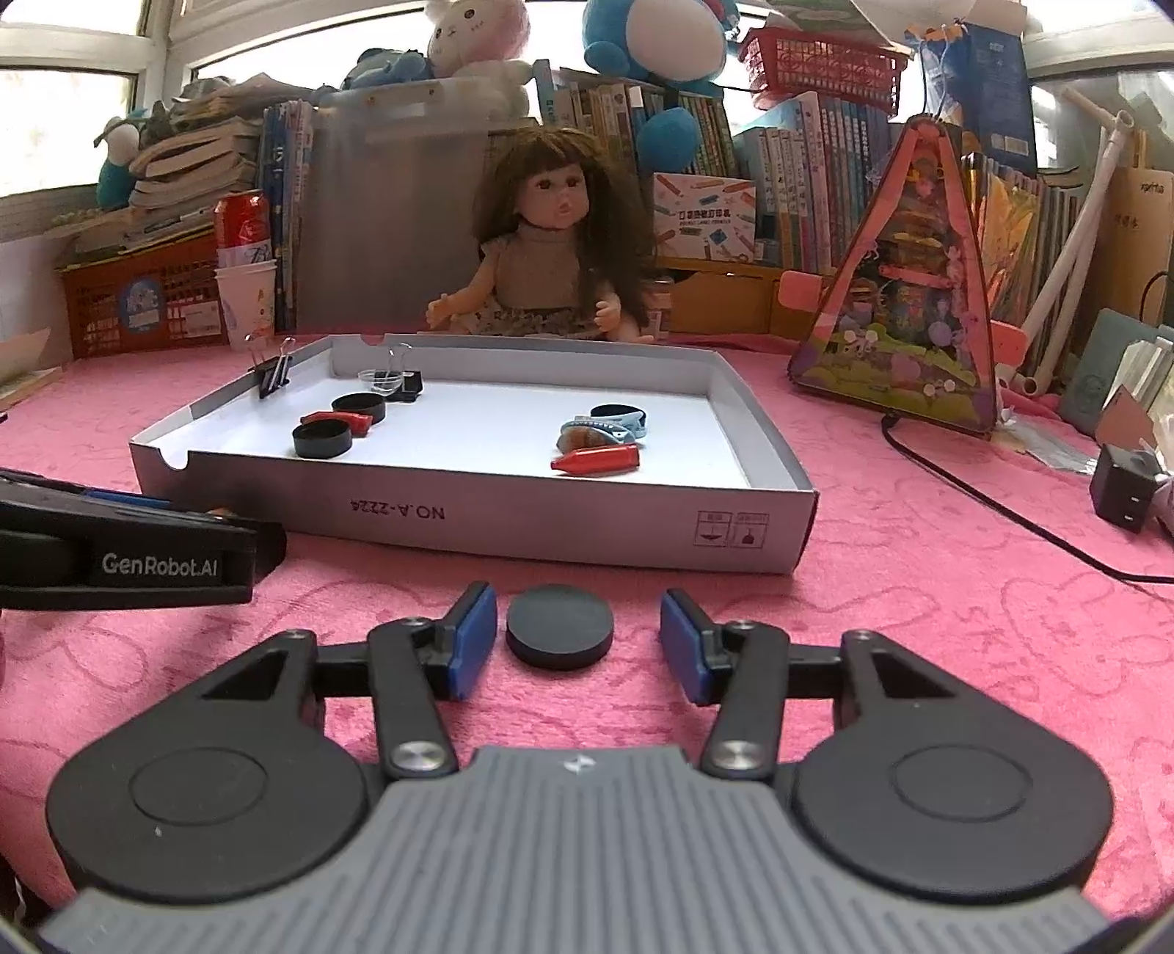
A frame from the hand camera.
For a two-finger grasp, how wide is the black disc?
3.1 centimeters
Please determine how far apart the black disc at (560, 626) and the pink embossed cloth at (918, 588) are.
14.8 centimeters
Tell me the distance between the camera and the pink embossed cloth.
18.8 centimeters
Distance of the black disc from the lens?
15.0 centimeters
